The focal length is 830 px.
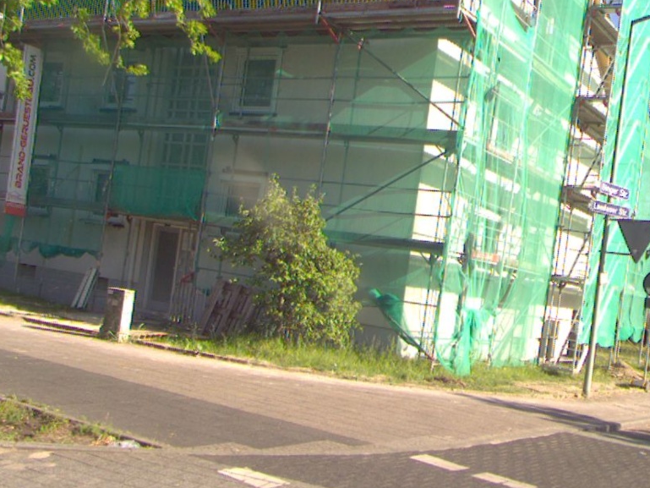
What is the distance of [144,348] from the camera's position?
1335cm

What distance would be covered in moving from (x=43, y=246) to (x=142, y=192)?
3.57m

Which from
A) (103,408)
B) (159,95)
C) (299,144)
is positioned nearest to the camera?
(103,408)

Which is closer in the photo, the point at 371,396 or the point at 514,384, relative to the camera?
the point at 371,396

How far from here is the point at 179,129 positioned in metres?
19.3

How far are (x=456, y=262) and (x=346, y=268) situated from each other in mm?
3706

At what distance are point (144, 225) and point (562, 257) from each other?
1106cm

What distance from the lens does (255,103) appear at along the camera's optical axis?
707 inches

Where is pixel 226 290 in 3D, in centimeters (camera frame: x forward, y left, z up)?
(1773, 198, -95)

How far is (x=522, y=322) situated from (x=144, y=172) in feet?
30.0

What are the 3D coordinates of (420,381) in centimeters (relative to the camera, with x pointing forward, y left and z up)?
(1312, -153, -211)

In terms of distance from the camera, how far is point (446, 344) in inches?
595

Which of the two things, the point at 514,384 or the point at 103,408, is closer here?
the point at 103,408

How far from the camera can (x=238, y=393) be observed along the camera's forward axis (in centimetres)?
984

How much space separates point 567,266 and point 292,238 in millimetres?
11564

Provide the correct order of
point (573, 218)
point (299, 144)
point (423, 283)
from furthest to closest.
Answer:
point (573, 218) > point (299, 144) > point (423, 283)

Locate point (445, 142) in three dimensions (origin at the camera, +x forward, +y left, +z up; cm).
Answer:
(1521, -222, 178)

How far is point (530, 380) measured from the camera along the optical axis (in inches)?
648

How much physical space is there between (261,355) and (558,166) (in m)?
8.31

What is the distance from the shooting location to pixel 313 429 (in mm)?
7992

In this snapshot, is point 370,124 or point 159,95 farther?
point 159,95

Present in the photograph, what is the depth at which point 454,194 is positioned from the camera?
48.5 feet

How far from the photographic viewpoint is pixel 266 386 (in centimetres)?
1061
